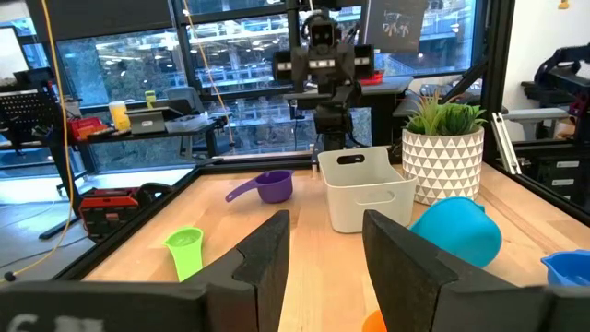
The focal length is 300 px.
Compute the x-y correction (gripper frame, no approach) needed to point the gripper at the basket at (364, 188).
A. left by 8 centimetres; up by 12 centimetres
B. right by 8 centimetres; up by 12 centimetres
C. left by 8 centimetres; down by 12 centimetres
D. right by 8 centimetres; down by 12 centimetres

D

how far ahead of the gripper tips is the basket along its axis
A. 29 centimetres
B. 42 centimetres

A

